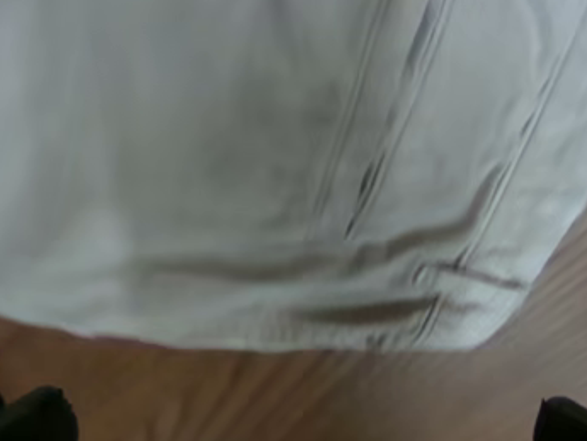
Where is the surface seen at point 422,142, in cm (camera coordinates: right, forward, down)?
(5.8, 24.5, -3.5)

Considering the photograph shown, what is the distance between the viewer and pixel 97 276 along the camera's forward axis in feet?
0.93

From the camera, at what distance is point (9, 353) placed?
30.6 cm

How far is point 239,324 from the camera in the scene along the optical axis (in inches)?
11.43

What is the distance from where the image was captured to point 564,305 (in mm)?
279

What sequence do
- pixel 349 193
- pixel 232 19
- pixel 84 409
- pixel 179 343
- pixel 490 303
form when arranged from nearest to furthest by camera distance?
pixel 232 19
pixel 349 193
pixel 490 303
pixel 179 343
pixel 84 409

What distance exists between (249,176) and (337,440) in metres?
0.17

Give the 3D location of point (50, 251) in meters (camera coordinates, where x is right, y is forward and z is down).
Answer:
(-0.121, 0.276, 0.015)

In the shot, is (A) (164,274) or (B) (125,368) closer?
(A) (164,274)

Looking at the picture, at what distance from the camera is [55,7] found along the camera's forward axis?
0.23 metres

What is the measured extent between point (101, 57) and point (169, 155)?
1.96 inches

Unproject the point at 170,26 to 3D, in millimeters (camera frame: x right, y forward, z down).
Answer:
(-50, 226, -79)

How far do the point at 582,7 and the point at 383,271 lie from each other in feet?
0.47

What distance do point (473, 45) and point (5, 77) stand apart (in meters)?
0.20

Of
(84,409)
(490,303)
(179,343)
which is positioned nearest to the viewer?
(490,303)

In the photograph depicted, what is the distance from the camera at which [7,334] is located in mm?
300

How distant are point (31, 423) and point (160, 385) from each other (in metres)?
0.24

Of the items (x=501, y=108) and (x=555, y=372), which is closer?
(x=501, y=108)

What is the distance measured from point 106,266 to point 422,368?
176 mm

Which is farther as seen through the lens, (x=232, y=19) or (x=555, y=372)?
(x=555, y=372)

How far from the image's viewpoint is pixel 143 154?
0.825ft

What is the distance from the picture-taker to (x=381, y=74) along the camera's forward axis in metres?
0.23

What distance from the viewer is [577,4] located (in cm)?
21.7
